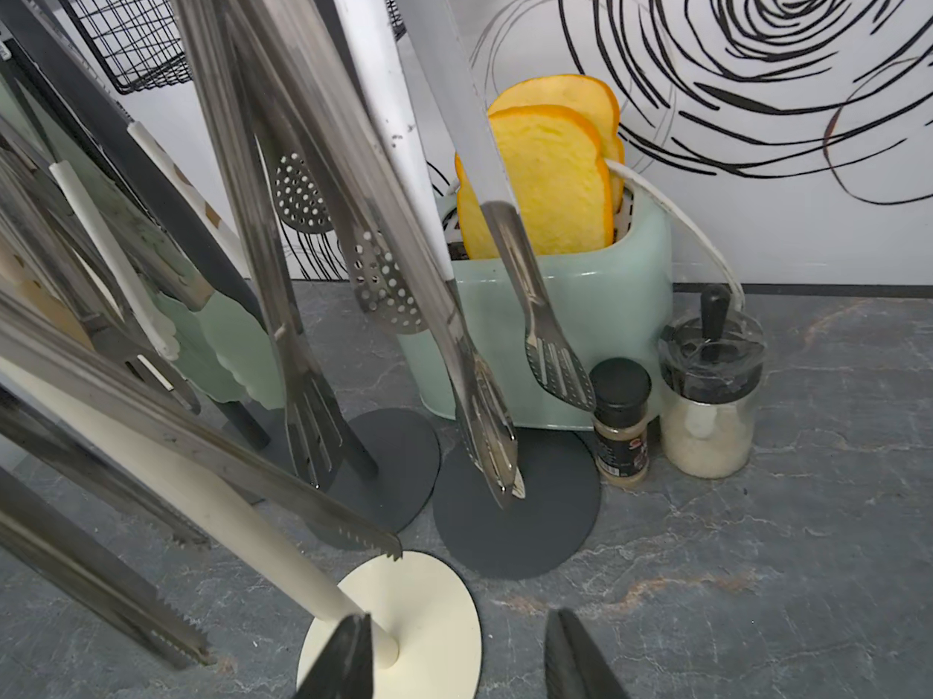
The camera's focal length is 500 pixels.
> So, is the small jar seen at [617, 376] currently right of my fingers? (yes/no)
Yes.
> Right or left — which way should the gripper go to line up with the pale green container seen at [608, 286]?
Right.
